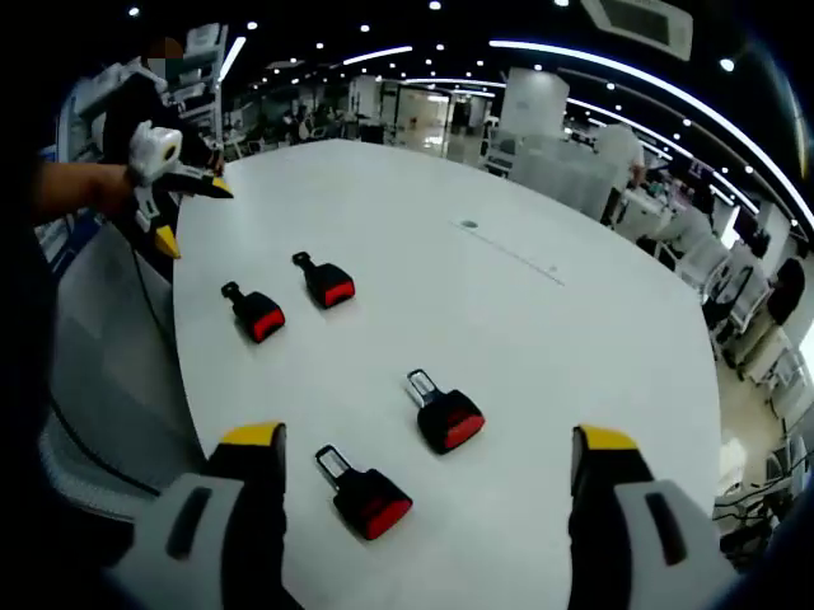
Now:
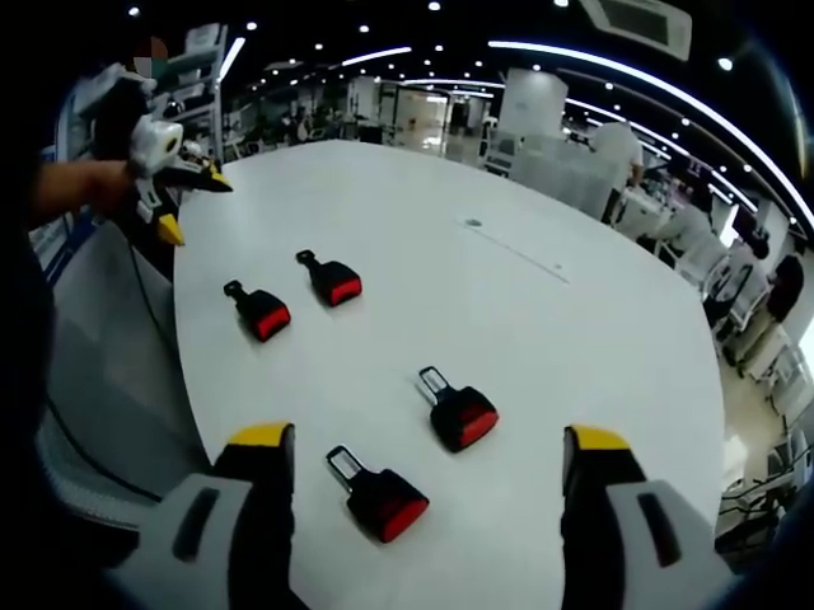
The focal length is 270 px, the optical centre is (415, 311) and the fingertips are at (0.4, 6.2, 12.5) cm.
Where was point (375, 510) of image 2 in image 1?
[359, 508]
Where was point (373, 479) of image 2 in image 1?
[359, 478]
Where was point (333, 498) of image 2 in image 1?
[323, 496]
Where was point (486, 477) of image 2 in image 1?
[471, 479]
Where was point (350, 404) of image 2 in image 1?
[340, 405]
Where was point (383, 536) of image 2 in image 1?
[367, 534]
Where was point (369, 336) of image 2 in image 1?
[361, 338]
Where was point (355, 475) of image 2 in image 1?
[342, 474]
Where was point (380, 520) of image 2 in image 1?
[364, 518]
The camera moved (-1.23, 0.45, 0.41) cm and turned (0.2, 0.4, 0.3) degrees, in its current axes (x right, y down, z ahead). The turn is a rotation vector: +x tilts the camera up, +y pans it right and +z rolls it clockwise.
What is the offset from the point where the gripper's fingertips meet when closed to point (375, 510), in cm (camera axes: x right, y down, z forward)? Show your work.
In image 1: (359, 508)
Lens distortion: too large to triangulate
Estimated depth ≈ 15.2 cm
Right of the camera ≈ -2.8 cm
Down from the camera ≈ 14.2 cm
From the fingertips = (right, down, depth) - fingertips = (-2.8, 14.2, 15.2) - (0.4, 6.2, 12.5) = (-3.2, 8.0, 2.7) cm
Is that point where the fingertips would close? no
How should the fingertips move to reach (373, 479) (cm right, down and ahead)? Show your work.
In image 1: (359, 478)
Lens distortion: too large to triangulate
Estimated depth ≈ 17.4 cm
Right of the camera ≈ -3.2 cm
Down from the camera ≈ 12.8 cm
From the fingertips = (right, down, depth) - fingertips = (-3.2, 12.8, 17.4) - (0.4, 6.2, 12.5) = (-3.6, 6.6, 4.9) cm
Is that point where the fingertips would close? no
